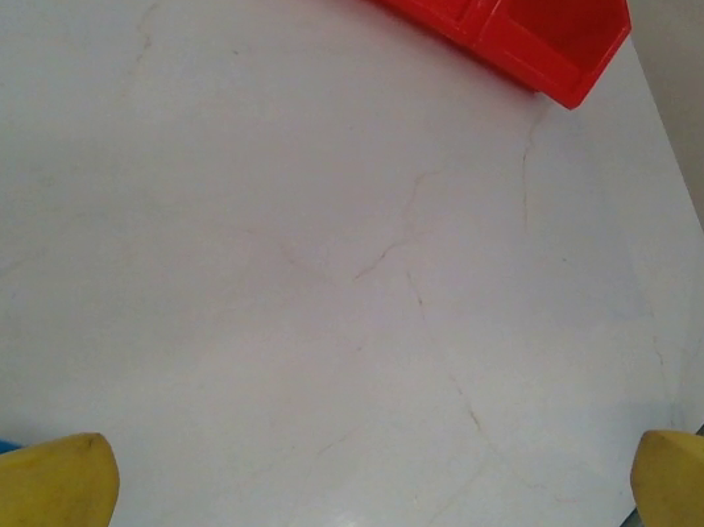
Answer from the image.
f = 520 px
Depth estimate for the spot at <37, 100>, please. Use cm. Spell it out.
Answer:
twenty-one centimetres
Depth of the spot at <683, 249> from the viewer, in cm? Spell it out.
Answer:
fifty-two centimetres
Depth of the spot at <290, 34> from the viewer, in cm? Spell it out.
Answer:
twenty-nine centimetres
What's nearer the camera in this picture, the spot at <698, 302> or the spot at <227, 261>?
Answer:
the spot at <227, 261>
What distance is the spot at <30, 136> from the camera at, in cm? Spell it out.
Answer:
twenty centimetres
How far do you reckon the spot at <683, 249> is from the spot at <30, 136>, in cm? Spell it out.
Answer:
fifty-seven centimetres
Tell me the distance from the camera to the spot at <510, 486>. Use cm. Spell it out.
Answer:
thirty centimetres
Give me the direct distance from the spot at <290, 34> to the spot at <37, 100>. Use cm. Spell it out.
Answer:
fourteen centimetres
